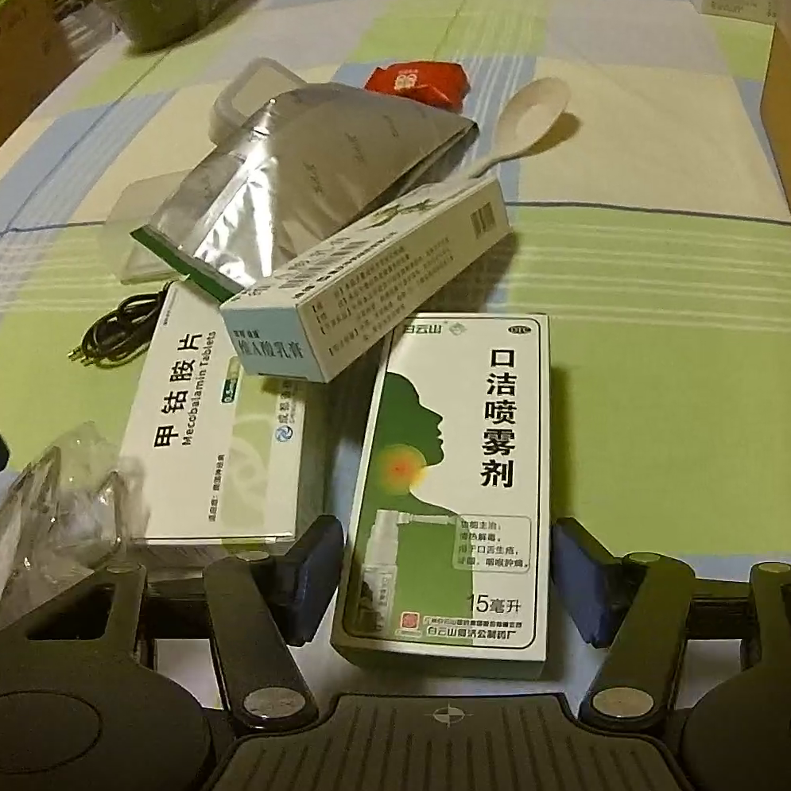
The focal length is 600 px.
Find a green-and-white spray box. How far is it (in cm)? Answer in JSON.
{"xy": [449, 491], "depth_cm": 16.6}
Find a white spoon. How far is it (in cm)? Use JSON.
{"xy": [519, 116], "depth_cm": 31.9}
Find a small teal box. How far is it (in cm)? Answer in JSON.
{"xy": [371, 283], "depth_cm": 18.6}
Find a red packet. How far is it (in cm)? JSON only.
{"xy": [419, 75], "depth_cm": 33.9}
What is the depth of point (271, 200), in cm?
22.7
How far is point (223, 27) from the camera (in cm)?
49.9
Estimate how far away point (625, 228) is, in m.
0.269
